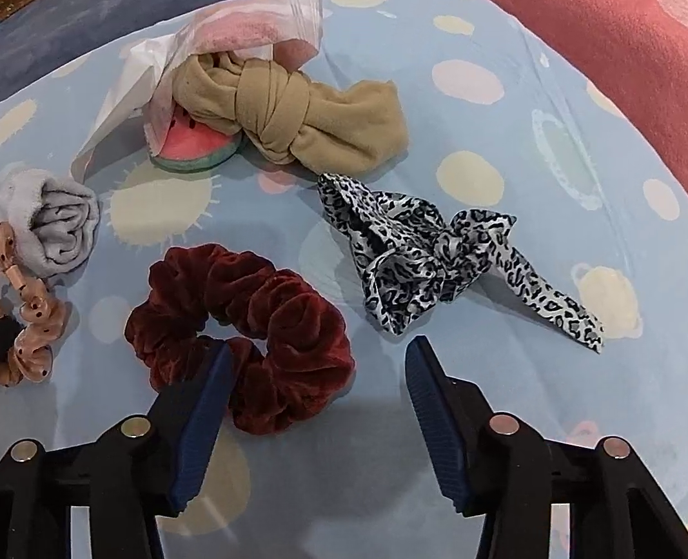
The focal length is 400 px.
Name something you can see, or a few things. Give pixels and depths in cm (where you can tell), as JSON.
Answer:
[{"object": "leopard-print hair tie", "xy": [448, 262]}, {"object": "knotted tan cloth", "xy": [293, 114], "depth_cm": 15.2}, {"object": "dark red velvet scrunchie", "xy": [248, 327], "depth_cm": 14.4}, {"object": "clear zip bag", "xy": [255, 27]}]

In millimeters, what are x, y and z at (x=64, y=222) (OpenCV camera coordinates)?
(-135, -26, 158)

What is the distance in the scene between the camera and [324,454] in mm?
135

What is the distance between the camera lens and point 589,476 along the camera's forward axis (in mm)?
68

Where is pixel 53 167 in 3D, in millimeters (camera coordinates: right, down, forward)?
(-196, -73, 211)

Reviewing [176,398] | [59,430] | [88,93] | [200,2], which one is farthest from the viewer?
[200,2]

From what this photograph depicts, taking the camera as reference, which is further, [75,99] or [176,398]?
[75,99]

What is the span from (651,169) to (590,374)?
0.145m

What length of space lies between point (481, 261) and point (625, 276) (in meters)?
0.091

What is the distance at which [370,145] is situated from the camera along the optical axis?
0.169 metres

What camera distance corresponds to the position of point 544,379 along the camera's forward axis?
0.465 ft

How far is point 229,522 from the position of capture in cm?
12.4

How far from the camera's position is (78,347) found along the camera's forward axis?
0.155 m

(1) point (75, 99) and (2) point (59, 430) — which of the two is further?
(1) point (75, 99)

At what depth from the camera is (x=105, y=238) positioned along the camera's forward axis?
0.180 m

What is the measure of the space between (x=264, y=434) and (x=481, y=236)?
106mm

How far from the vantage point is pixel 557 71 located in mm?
229

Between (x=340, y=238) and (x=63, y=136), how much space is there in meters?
0.225
